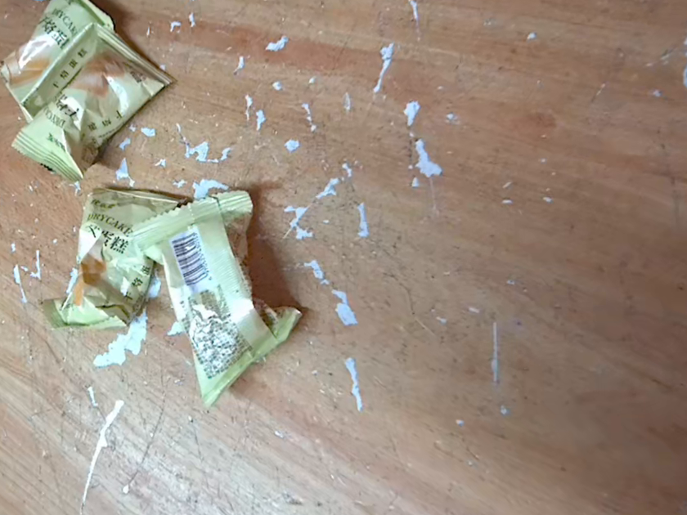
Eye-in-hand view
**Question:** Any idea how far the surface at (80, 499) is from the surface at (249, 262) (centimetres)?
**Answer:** 13.6 cm

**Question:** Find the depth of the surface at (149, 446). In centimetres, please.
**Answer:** 24.3 cm

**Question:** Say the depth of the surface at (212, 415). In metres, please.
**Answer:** 0.240 m

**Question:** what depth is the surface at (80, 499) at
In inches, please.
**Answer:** 9.6 in

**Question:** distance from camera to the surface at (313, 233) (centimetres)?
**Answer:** 24.6 cm

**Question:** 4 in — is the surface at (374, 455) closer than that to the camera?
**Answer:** no

